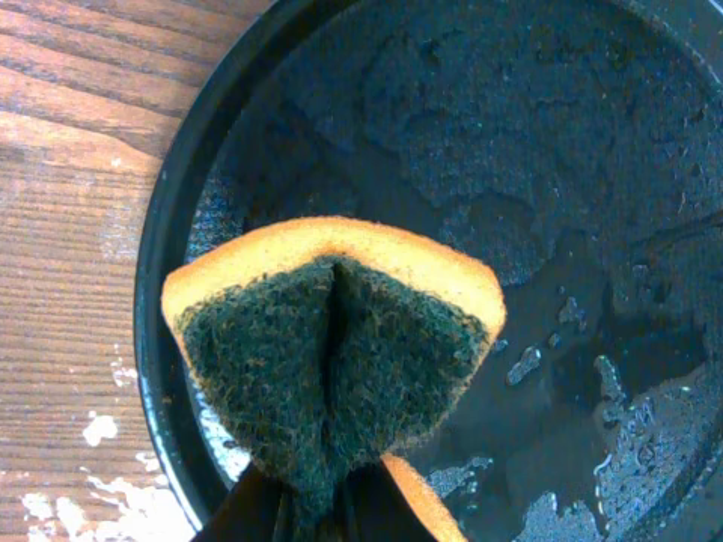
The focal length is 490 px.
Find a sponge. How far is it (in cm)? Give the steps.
Position in the image: (335, 316)
Edge pixels: (220, 415), (446, 248)
Size in pixels = sqrt((446 - 220)**2 + (415 - 248)**2) = 281 px
Physical size ~ 4.0 cm
Distance = focal length * physical size / size in pixels = 490 * 4.0 / 281 = 7.0 cm
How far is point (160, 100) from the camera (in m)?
0.205
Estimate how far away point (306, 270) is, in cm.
6.7
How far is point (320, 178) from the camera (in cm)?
21.9
